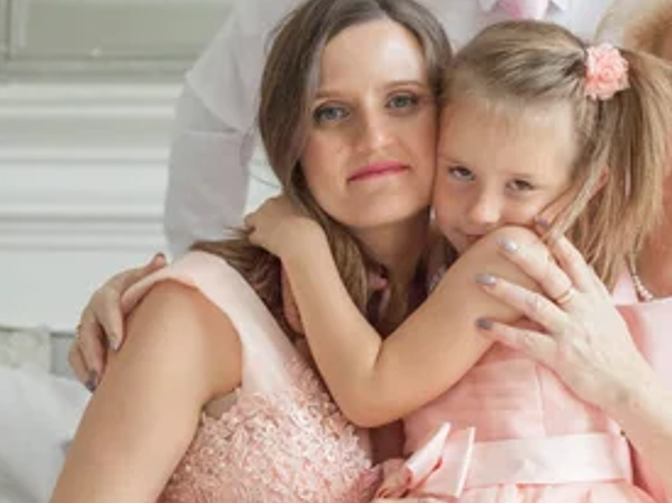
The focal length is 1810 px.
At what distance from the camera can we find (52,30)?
4149 millimetres

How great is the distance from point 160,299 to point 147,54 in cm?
250

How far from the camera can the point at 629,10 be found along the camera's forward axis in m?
1.82

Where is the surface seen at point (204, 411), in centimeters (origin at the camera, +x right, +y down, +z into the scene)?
(-12, 15, 169)

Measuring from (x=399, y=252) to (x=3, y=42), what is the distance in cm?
256

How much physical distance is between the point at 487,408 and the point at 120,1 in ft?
8.83

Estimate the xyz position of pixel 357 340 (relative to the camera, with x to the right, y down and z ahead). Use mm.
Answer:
(20, 80, 1631)

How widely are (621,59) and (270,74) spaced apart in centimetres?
34

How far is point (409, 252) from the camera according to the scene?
176cm

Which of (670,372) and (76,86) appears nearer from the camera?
(670,372)

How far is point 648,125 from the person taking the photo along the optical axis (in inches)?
65.3

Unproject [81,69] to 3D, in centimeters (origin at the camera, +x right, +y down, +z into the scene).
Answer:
(-57, -41, 413)

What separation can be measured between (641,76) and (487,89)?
153mm

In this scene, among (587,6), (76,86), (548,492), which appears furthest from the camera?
(76,86)

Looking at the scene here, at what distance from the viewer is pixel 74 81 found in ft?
13.6

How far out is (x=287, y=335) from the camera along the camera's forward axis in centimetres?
172

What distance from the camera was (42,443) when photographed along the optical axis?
2754mm

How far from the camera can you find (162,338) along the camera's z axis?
1.66 metres

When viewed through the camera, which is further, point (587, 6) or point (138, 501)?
point (587, 6)

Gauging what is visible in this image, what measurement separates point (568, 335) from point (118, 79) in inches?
105

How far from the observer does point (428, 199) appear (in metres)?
1.70

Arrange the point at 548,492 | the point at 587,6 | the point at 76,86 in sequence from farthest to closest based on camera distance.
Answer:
the point at 76,86 → the point at 587,6 → the point at 548,492
